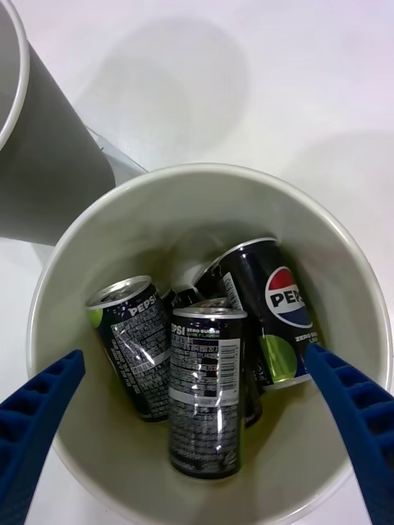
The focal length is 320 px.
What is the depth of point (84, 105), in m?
0.476
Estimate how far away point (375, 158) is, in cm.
41.3
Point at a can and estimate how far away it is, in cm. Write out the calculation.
Pixel: (206, 390)
Opposite edges: (169, 386), (243, 390)
Span in the image = √((243 - 169)² + (390 - 386)²) = 74 px
Physical span ≈ 4.9 cm
Depth = focal length · physical span / span in the image = 320 · 4.9 / 74 = 21.2 cm
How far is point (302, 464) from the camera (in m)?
0.192
